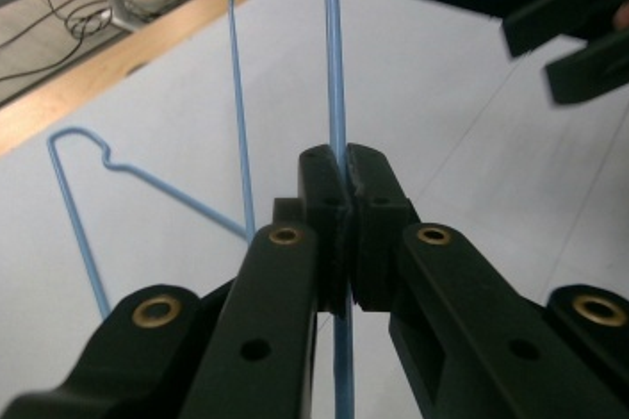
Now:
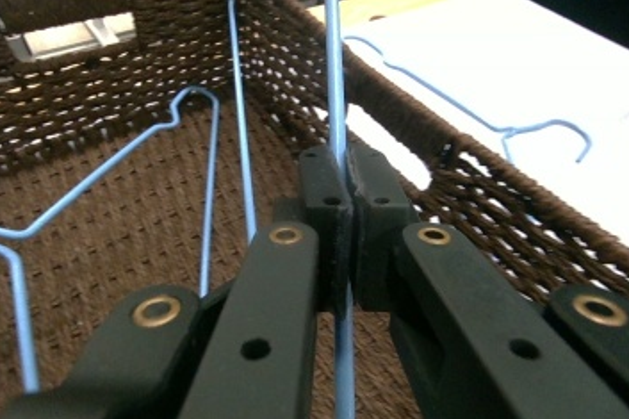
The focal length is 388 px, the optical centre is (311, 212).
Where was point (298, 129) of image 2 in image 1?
out of view
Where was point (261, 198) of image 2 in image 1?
out of view
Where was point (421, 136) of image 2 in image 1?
out of view
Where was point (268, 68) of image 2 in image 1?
out of view
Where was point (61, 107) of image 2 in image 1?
out of view
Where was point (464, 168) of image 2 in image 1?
out of view
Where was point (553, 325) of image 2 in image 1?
on the gripper
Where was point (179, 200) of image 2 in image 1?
out of view
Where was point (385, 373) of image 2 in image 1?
out of view
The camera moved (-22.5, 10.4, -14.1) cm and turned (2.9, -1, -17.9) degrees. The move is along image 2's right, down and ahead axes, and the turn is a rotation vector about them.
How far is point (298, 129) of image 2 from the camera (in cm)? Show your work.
Same point in image 1: out of view, so can't triangulate
Depth ≈ 30.9 cm
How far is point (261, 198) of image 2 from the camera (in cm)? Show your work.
Same point in image 1: out of view, so can't triangulate
Depth ≈ 29.6 cm
